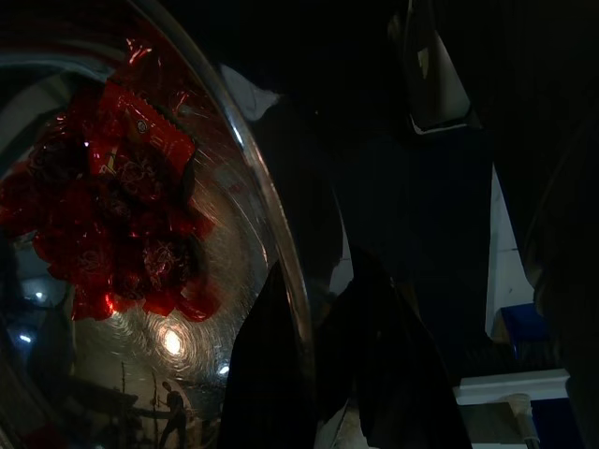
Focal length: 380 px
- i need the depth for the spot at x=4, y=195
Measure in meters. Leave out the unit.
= 0.152
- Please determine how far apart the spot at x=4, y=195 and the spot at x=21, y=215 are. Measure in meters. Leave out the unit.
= 0.010
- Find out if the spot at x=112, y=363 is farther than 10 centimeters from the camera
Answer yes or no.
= Yes.
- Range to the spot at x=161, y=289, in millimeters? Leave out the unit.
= 141
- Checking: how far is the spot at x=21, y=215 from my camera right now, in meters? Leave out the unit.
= 0.153
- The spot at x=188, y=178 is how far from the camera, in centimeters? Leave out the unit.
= 13.5
